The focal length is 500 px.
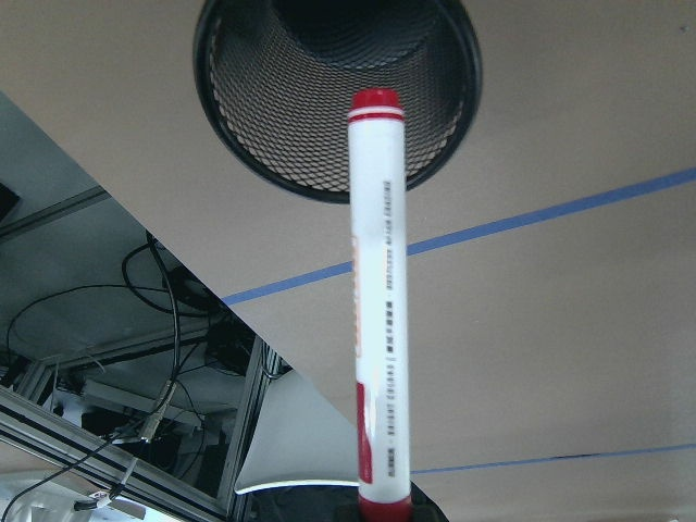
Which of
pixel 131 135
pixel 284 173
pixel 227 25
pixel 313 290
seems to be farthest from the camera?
pixel 313 290

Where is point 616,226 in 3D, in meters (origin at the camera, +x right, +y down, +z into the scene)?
(0.172, -0.023, 0.325)

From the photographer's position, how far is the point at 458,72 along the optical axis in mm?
167

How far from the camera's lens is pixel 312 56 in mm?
251

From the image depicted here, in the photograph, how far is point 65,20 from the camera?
0.255 meters

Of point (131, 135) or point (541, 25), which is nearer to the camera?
point (541, 25)

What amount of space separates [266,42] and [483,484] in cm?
66.1

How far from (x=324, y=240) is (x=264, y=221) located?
4.4 centimetres

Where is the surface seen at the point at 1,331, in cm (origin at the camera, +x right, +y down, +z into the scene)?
(-138.6, 27.2, 201.1)

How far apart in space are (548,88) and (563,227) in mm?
104

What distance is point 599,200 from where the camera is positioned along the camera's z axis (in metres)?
0.310

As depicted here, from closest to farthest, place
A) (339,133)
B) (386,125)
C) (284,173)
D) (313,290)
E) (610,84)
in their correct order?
(386,125) < (284,173) < (339,133) < (610,84) < (313,290)

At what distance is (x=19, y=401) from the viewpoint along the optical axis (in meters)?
0.863

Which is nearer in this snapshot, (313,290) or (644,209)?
(644,209)

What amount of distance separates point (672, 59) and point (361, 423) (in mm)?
237

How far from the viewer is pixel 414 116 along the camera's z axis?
206 millimetres

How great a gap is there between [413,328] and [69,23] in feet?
1.045

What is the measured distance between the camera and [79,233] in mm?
1528

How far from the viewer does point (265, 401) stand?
1.279 m

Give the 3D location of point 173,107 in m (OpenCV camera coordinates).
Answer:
(-0.099, -0.089, 0.287)

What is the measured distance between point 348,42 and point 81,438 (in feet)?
3.090

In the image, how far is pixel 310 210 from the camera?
33.8 centimetres

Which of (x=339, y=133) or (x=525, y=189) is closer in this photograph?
(x=339, y=133)
